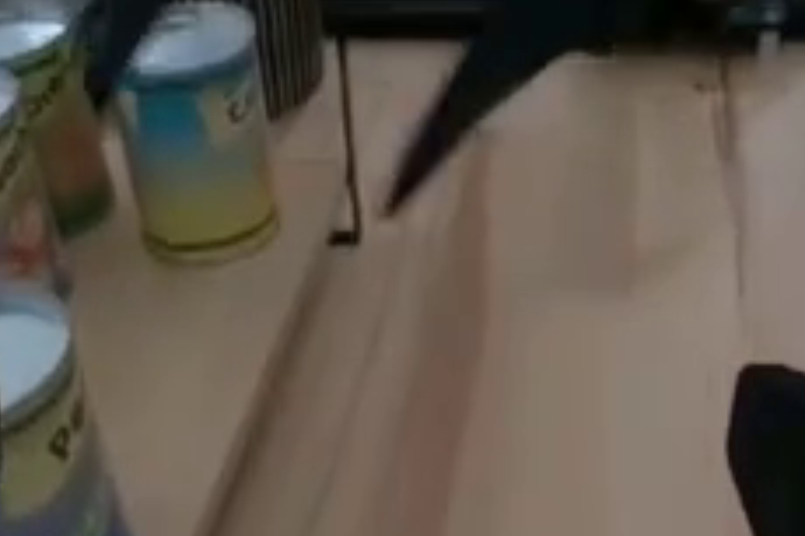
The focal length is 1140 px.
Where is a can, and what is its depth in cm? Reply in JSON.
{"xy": [190, 96], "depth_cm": 46.4}
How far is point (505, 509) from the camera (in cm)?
43.7
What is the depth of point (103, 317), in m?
0.494
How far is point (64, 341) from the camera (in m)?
0.324
